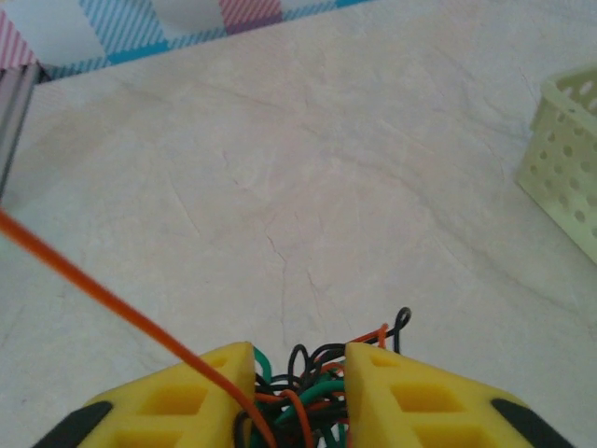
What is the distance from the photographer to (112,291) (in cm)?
26.4

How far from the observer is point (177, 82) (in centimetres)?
42.8

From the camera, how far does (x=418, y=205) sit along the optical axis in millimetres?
280

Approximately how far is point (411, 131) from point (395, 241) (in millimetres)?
124

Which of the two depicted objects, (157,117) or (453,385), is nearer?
(453,385)

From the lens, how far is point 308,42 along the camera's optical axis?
451 mm

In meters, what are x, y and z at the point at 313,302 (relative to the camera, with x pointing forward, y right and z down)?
(0.242, 0.013, 0.051)

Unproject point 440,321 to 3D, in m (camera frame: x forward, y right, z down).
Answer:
(0.225, 0.090, 0.059)

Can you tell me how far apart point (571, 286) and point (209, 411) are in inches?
9.92

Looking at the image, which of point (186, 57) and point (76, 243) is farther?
point (186, 57)

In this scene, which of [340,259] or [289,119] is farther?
[289,119]

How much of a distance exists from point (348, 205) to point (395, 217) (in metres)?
0.037

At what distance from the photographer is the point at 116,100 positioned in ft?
1.377

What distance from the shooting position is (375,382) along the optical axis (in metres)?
0.070

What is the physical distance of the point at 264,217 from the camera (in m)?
0.290

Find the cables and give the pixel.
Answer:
[312,378]

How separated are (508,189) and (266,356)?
8.62 inches

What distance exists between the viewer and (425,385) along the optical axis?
70 millimetres
